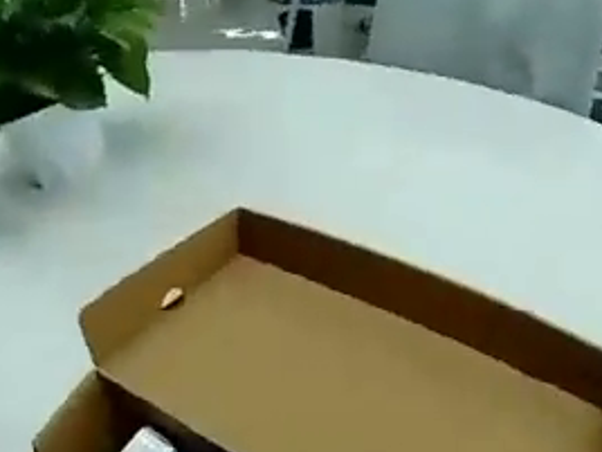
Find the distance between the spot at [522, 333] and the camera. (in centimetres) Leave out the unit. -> 26.8
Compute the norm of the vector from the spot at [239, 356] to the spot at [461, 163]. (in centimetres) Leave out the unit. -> 43.4
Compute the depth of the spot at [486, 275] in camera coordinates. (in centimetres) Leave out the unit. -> 43.1
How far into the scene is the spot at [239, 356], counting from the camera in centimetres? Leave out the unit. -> 27.4
